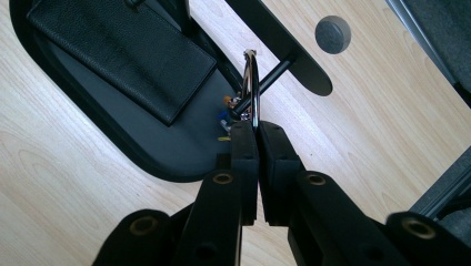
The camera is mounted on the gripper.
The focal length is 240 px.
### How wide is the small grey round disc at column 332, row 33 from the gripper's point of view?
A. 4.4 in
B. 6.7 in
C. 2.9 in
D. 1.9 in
D

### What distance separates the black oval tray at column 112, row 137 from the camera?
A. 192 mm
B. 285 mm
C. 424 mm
B

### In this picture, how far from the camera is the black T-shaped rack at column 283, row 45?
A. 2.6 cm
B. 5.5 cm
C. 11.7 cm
C

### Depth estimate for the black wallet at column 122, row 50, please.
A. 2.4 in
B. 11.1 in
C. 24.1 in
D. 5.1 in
B

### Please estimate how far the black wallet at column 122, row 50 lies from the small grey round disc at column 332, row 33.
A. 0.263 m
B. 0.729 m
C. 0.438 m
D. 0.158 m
A

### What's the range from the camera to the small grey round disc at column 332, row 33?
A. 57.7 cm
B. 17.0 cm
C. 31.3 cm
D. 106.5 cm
C

